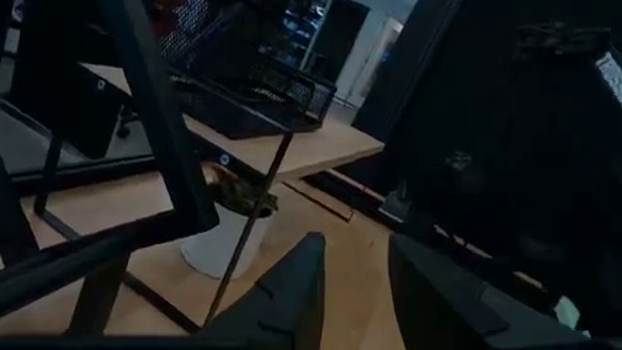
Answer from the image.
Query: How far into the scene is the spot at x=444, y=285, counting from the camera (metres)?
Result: About 0.07m.
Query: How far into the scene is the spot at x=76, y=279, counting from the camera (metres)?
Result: About 0.20m.
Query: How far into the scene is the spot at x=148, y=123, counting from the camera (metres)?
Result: About 0.22m.
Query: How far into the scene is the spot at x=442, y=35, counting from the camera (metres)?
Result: About 1.07m.
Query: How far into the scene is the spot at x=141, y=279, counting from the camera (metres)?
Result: About 0.35m.
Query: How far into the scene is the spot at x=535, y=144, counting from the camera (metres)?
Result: About 1.02m.
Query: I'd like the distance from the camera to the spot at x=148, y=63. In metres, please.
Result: About 0.22m.
